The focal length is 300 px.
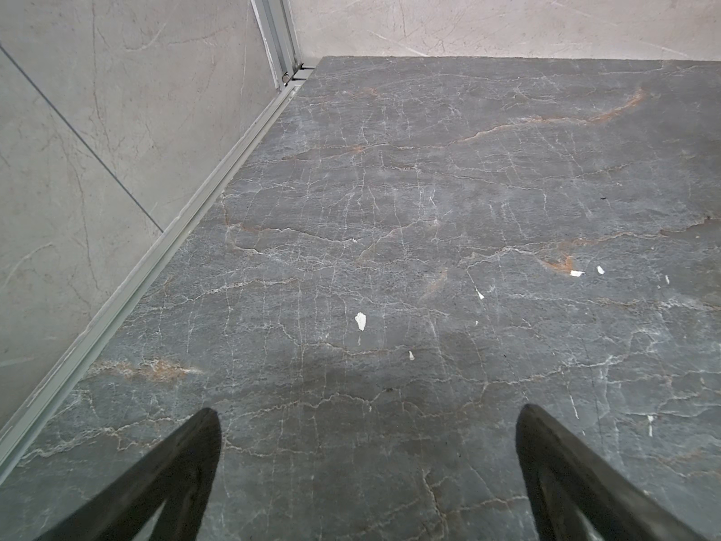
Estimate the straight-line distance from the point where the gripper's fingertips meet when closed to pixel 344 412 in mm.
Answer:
62

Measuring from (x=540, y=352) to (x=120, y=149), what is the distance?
1.127ft

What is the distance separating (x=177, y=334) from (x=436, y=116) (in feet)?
0.886

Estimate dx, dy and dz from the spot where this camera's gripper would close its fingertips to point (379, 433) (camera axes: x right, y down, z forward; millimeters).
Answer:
(7, 26, 51)

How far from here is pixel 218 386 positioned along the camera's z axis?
170mm

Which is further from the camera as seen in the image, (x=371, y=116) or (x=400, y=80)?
(x=400, y=80)

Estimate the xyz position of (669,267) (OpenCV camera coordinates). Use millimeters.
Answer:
(181, -2, 172)

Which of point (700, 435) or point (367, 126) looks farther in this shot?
point (367, 126)

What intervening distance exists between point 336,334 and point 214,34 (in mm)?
345

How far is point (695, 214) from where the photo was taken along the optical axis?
0.620ft

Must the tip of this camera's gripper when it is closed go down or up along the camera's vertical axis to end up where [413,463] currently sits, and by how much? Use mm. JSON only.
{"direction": "down", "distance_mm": 34}

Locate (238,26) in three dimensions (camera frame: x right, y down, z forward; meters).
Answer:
(-0.145, -0.271, 0.354)

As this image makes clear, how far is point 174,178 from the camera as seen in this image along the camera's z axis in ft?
1.032

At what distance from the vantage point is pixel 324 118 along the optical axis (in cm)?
30.6

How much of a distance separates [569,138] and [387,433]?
0.845 feet

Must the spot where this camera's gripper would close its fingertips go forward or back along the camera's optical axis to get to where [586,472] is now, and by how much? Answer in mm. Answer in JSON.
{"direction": "back", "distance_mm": 30}

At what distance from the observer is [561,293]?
17.3cm

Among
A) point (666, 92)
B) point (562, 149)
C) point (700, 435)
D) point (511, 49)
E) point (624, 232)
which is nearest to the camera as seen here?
point (700, 435)

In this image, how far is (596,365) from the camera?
15.0 centimetres

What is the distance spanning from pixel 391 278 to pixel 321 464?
100mm

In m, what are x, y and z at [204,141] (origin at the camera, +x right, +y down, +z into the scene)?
(-0.175, -0.136, 0.342)

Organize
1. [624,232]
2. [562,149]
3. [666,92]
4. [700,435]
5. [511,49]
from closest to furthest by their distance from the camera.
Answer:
[700,435] → [624,232] → [562,149] → [666,92] → [511,49]

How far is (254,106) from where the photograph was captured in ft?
1.319

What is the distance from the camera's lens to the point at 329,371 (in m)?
0.166

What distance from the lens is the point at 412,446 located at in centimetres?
14.3

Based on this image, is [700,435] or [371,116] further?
[371,116]

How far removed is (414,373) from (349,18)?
1.362 ft
